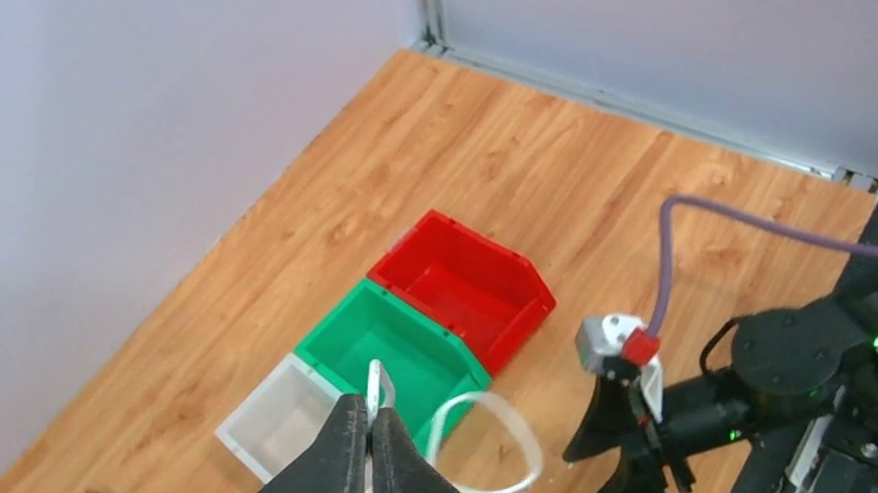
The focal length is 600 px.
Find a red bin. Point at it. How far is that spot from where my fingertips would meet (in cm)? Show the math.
Where the fingertips would meet: at (370, 413), depth ≈ 14.9 cm
Red bin: at (471, 283), depth ≈ 75.1 cm
Ahead = object depth − fingertip depth = 75.1 − 14.9 = 60.2 cm
Right of the fingertips ≈ 12.4 cm
Down from the fingertips ≈ -8.8 cm
Distance = √(ahead² + right² + down²) = √(60.2² + 12.4² + (-8.8)²) = 62.1 cm
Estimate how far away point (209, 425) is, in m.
0.73
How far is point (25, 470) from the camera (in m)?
0.75
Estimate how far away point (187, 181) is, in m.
0.78
